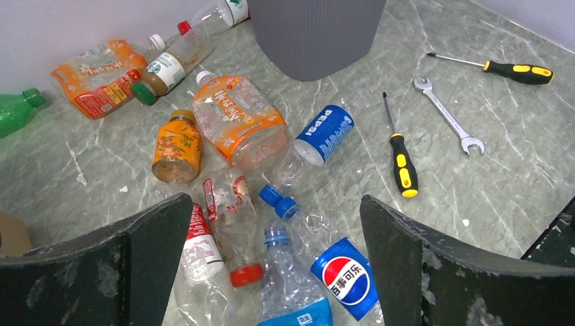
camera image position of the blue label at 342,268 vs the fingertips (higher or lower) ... lower
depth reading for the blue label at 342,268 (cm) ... 33
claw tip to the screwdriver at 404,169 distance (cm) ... 31
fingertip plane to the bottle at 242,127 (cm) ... 22
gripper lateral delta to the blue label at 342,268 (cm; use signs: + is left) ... -7
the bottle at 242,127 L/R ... left
